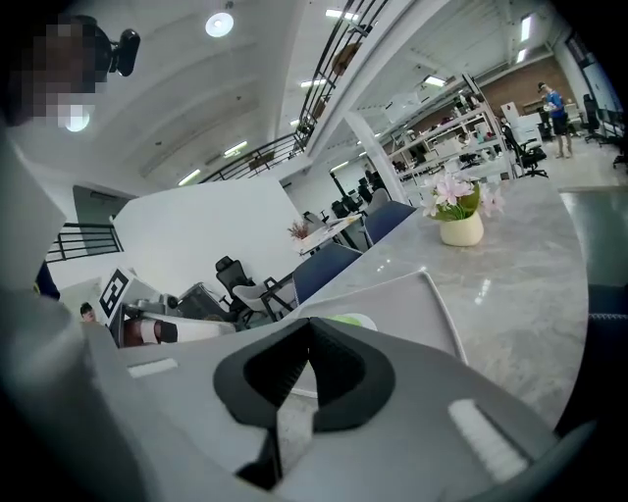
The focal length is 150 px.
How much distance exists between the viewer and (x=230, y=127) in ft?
13.202

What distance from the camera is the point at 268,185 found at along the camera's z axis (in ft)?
9.711

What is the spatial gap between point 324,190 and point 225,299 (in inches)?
182.08

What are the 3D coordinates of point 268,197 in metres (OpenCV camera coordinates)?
(-0.889, -1.043, 2.956)

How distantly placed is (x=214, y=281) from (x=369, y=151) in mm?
4113

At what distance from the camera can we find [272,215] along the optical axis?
9.747ft

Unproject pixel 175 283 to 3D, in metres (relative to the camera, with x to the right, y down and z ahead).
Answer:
(-2.823, 0.760, 2.409)

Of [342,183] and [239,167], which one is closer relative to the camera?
[239,167]

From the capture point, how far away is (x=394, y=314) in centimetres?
28.1

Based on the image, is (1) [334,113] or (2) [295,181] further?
(2) [295,181]

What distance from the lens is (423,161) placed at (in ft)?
6.836

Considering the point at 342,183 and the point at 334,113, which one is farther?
the point at 342,183

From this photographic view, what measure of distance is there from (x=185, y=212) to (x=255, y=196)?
1522mm

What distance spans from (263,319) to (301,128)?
538.8 cm

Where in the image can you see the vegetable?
(343, 320)

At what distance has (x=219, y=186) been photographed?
268.1cm

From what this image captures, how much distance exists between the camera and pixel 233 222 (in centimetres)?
275.7

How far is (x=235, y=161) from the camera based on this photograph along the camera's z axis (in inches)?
160.12
